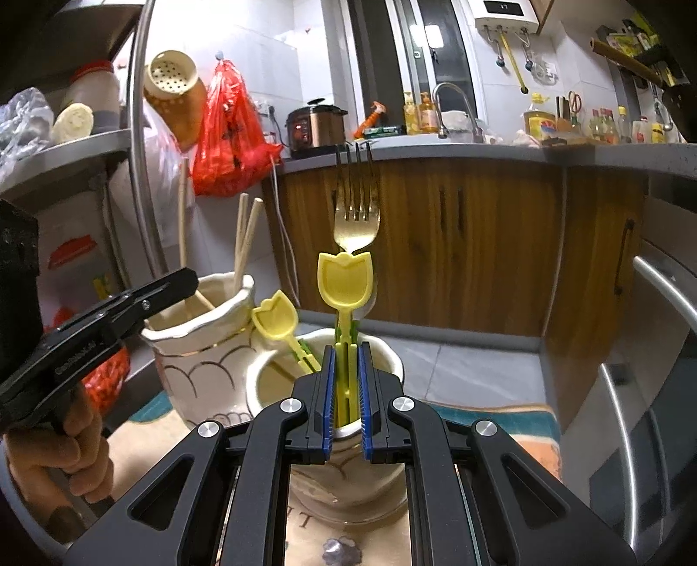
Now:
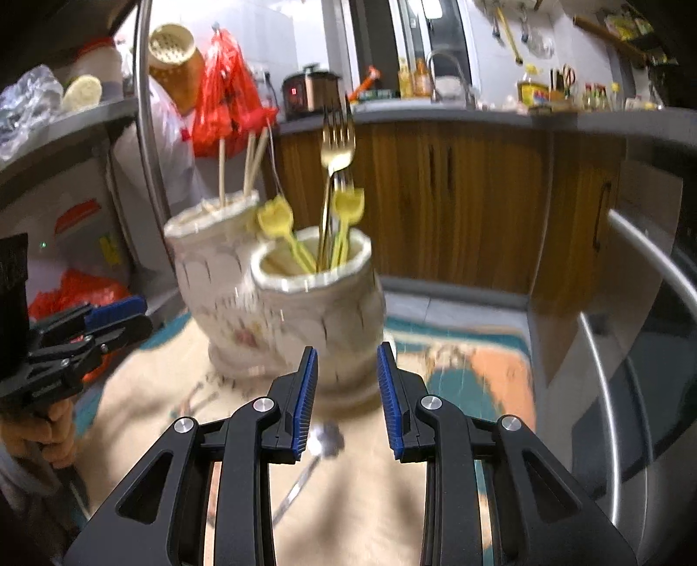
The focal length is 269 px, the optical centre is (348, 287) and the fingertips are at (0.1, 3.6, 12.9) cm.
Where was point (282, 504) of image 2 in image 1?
out of view
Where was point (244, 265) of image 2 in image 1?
[236, 381]
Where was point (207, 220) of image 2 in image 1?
[189, 326]
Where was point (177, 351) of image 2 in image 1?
[170, 431]
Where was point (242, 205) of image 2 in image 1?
[230, 304]
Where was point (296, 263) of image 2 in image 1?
[301, 367]
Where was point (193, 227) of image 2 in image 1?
[174, 332]
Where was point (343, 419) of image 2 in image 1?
[360, 534]
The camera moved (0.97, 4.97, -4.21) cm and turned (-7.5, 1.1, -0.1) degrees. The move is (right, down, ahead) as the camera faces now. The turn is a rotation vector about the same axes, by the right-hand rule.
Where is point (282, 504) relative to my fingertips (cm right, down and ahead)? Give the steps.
Match in image 1: out of view, so can't triangulate
Depth: about 13.4 cm
Right of the camera: about -4.5 cm
Down from the camera: about 14.7 cm
Offset = (right, down, depth) - fingertips = (-4.5, 14.7, 13.4) - (0.1, 3.6, 12.9) = (-4.6, 11.1, 0.5) cm
Between the fingers? no
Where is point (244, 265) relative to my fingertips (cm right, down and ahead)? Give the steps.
Match in image 1: (236, 381)
Lens distortion: too large to triangulate
Depth: about 18.0 cm
Right of the camera: about -7.4 cm
Down from the camera: about -1.6 cm
Offset = (right, down, depth) - fingertips = (-7.4, -1.6, 18.0) - (0.1, 3.6, 12.9) = (-7.5, -5.2, 5.1) cm
Between the fingers? no
